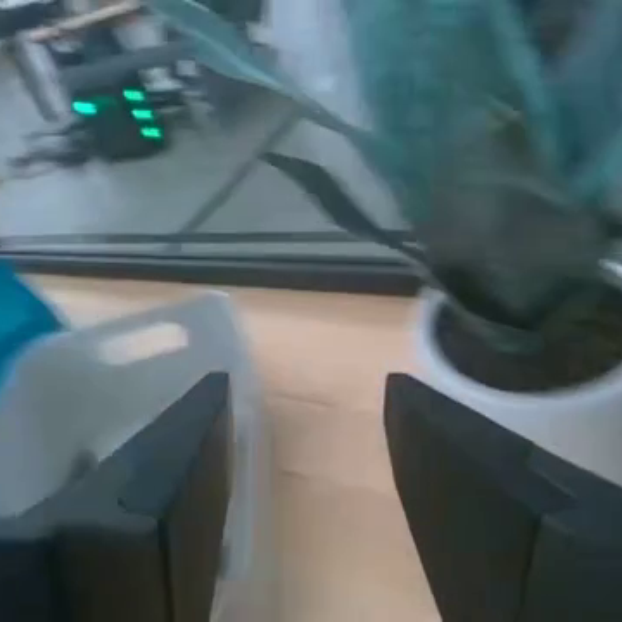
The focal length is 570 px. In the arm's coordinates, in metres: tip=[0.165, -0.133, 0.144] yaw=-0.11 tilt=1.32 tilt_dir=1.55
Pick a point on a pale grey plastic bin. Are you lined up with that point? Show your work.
Pale grey plastic bin: pixel (75, 403)
Where the gripper would land if lowered straight down: below the picture
Offset right in the picture ≈ -0.180 m
Offset up in the picture ≈ 0.175 m
Picture right, in the arm's axes = (cos(yaw), sin(yaw)) = (cos(-0.11), sin(-0.11)) = (0.994, -0.110)
Picture up, in the arm's axes = (-sin(yaw), cos(yaw)) = (0.110, 0.994)
Move = offset right × picture right + offset up × picture up = -0.180 × (0.994, -0.110) + 0.175 × (0.110, 0.994) = (-0.160, 0.194) m
Goal = tip + move = (0.165, -0.133) + (-0.160, 0.194) = (0.005, 0.061) m
Distance to move = √((-0.160)² + 0.194²) = 0.251 m
Lined up (within 0.02 m)? 0.251 ≥ 0.02, so no
